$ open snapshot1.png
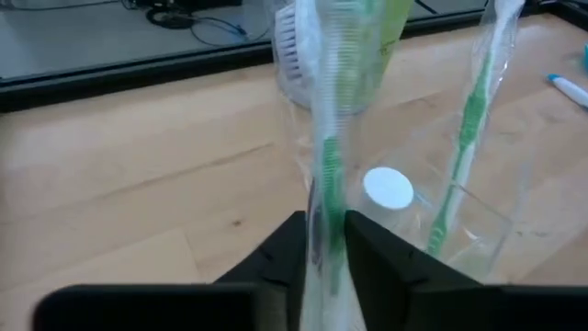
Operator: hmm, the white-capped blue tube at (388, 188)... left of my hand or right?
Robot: Right.
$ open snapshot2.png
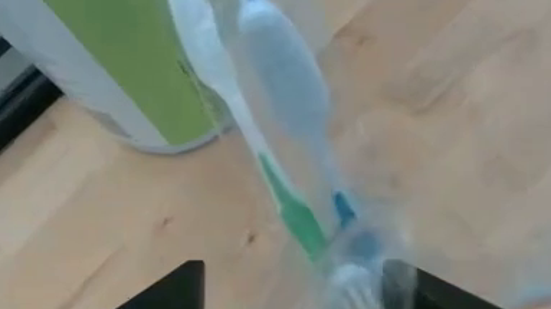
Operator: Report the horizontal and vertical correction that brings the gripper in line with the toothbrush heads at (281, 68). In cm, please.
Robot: Left by 0.4 cm, up by 4.8 cm.
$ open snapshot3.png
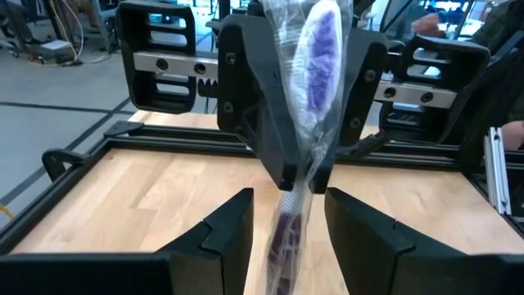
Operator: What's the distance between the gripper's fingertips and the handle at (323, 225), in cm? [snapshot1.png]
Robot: 0.5 cm.
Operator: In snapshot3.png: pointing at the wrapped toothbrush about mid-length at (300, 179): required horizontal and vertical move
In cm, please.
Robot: Right by 0.1 cm, up by 1.8 cm.
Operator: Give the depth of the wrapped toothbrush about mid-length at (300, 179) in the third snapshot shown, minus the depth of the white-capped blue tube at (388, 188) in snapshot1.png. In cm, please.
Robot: -4.4 cm.
